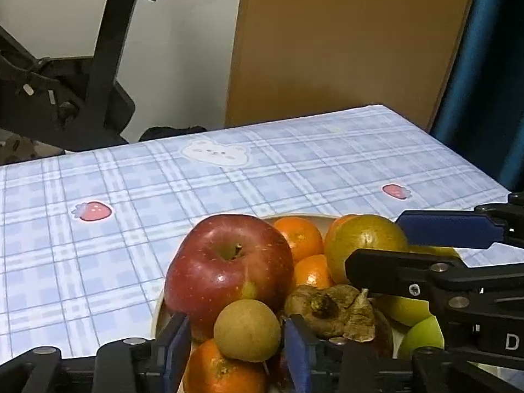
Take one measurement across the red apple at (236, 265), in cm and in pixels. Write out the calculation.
Real span ~ 6.4 cm
Edges: (164, 296), (287, 244)
Apparent span = sqrt((287 - 164)**2 + (296 - 244)**2) = 134 px
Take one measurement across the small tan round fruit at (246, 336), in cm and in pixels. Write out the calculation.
Real span ~ 2.5 cm
Edges: (246, 299), (246, 360)
Apparent span = 360 - 299 = 61 px
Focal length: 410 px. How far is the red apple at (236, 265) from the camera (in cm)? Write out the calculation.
Distance = focal length * real span / apparent span = 410 * 6.4 / 134 = 19.6 cm
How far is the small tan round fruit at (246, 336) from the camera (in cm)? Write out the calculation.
Distance = focal length * real span / apparent span = 410 * 2.5 / 61 = 16.8 cm
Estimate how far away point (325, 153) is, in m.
0.40
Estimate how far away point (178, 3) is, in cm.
99.0
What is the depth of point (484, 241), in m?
0.17
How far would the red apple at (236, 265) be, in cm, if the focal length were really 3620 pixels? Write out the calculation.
Distance = focal length * real span / apparent span = 3620 * 6.4 / 134 = 172.9 cm
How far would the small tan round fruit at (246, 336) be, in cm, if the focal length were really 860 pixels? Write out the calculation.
Distance = focal length * real span / apparent span = 860 * 2.5 / 61 = 35.2 cm
